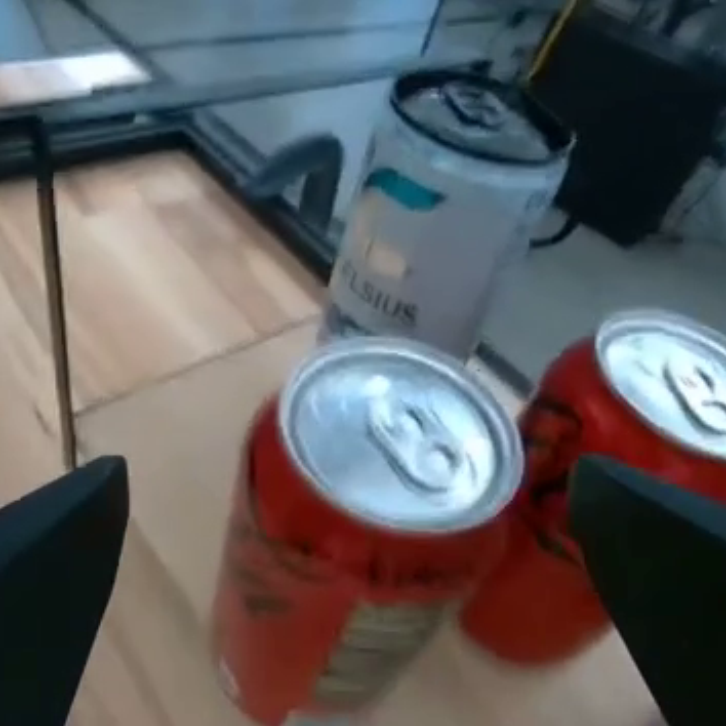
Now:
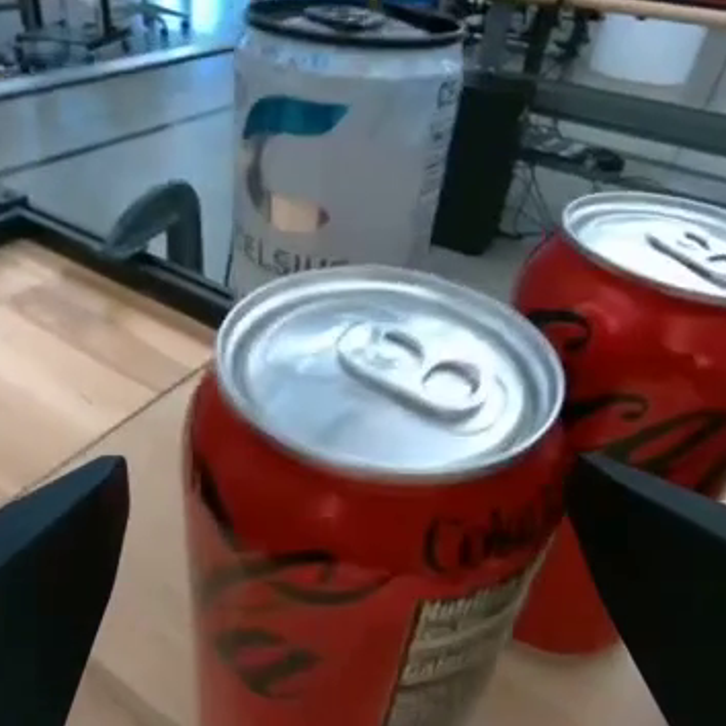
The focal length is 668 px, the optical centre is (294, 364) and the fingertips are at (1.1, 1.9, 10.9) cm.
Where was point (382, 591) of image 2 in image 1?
[336, 583]
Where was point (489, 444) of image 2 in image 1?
[440, 517]
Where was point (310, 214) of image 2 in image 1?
[399, 266]
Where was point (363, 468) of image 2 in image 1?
[346, 504]
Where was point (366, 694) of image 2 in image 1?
[316, 641]
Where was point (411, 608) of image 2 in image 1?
[352, 600]
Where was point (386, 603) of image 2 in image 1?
[337, 591]
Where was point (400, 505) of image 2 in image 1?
[362, 535]
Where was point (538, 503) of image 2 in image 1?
[464, 562]
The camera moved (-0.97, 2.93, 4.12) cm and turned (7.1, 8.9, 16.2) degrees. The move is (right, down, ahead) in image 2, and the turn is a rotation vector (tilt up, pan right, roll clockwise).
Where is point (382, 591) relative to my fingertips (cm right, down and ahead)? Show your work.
In image 1: (336, 583)
Lens distortion: small
With the camera's turn undone = (336, 583) rotated by (-7.1, -8.9, -16.2) degrees = (307, 670)
Parallax in y = 670 - 591 = 79 px
Pixels from centre = 670 - 364 = 306 px
Depth = (focal length * move down - pixels from centre * move ahead) / parallax = (668 * 2.93 - 306 * 4.12) / 79 = (1957.24 - 1260.72) / 79 = 696.52 / 79 = 8.8 cm
Right of the camera = (x - centre x) * depth / focal length = (382 - 294) * 8.8 / 668 = 1.2 cm
Down from the camera = (y - centre y) * depth / focal length = (591 - 364) * 8.8 / 668 = 3.0 cm
Offset = (right, down, depth) - fingertips = (1.2, 3.0, 8.8) - (1.1, 1.9, 10.9) = (0.1, 1.1, -2.1) cm
Between the fingers? yes
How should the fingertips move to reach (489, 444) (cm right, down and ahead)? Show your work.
In image 1: (440, 517)
Lens distortion: small
With the camera's turn undone = (440, 517) rotated by (-7.1, -8.9, -16.2) degrees = (387, 567)
Parallax in y = 567 - 444 = 123 px
Pixels from centre = 567 - 364 = 203 px
Depth = (focal length * move down - pixels from centre * move ahead) / parallax = (668 * 2.93 - 203 * 4.12) / 123 = (1957.24 - 836.36) / 123 = 1120.88 / 123 = 9.1 cm
Right of the camera = (x - centre x) * depth / focal length = (489 - 294) * 9.1 / 668 = 2.7 cm
Down from the camera = (y - centre y) * depth / focal length = (444 - 364) * 9.1 / 668 = 1.1 cm
Offset = (right, down, depth) - fingertips = (2.7, 1.1, 9.1) - (1.1, 1.9, 10.9) = (1.6, -0.8, -1.8) cm
Between the fingers? maybe
